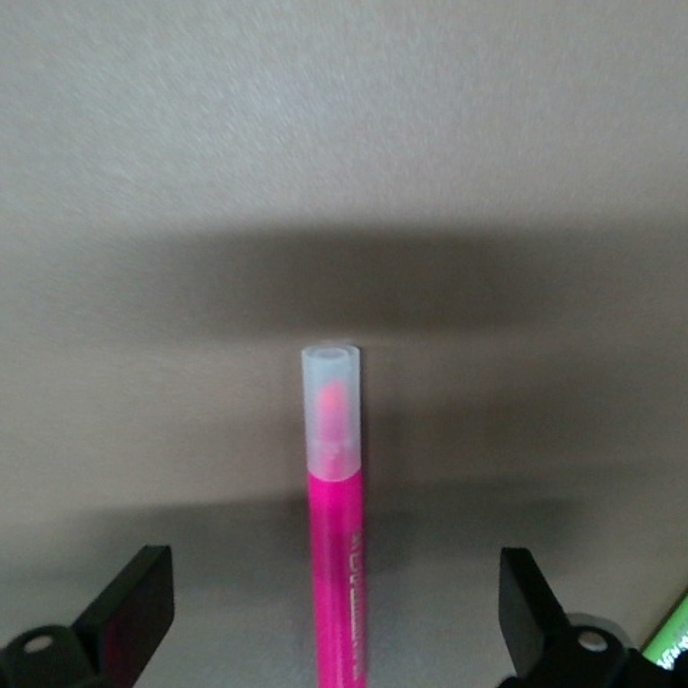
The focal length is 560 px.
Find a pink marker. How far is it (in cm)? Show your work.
Location: (328, 366)
Edges: (309, 517), (361, 516)
Size in pixels = sqrt((361 - 309)^2 + (517 - 516)^2) = 52 px
Real size: about 1.5 cm
Distance = focal length * real size / size in pixels = 560 * 1.5 / 52 = 16.2 cm
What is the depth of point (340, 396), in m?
0.149
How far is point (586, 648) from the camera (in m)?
0.102
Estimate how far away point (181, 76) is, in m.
0.129
